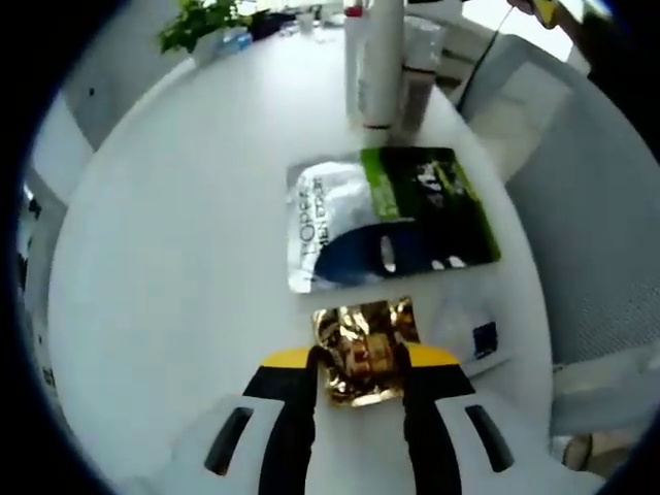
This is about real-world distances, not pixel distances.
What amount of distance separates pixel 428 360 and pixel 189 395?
16.8cm

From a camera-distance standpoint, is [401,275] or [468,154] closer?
[401,275]

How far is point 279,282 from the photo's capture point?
138 millimetres

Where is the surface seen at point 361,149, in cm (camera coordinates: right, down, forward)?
(0.8, -9.3, 18.0)

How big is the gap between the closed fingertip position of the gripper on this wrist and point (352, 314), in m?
0.015

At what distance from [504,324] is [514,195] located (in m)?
0.138

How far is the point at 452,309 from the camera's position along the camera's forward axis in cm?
13.1

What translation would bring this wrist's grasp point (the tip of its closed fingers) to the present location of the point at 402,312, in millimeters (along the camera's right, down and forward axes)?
(33, -15, 2)

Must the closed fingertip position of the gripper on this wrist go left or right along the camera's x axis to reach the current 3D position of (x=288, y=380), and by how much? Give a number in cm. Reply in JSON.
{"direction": "left", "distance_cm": 2.2}

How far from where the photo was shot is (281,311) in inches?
5.16

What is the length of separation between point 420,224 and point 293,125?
16.9 centimetres

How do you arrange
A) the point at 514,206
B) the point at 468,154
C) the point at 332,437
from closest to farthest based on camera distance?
the point at 332,437
the point at 514,206
the point at 468,154

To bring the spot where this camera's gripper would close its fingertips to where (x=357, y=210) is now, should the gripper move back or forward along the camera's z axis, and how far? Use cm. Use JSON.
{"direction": "forward", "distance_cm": 3.0}

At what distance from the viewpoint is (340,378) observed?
112 mm

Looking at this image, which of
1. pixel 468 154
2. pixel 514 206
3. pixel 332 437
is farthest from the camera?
pixel 468 154

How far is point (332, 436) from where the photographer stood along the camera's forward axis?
0.330 ft

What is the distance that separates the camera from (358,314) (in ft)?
0.414

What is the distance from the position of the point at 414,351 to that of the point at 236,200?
0.171 m

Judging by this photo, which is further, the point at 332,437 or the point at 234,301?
the point at 234,301

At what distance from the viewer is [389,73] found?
0.349 ft

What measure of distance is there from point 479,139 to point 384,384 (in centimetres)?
26.2

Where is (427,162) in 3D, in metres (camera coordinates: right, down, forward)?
(0.067, -0.080, 0.173)

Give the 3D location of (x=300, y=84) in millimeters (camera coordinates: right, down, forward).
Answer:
(-76, -251, 246)

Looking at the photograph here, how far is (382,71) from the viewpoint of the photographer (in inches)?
4.09

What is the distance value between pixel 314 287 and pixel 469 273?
108 mm

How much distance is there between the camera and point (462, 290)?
13.6 centimetres
